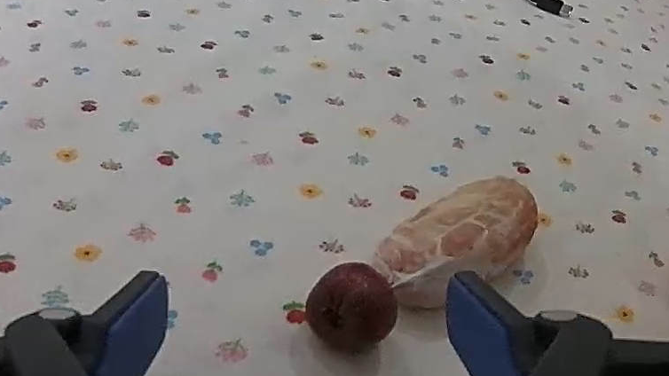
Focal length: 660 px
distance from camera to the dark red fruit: 7 inches.
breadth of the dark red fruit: 1 inch.
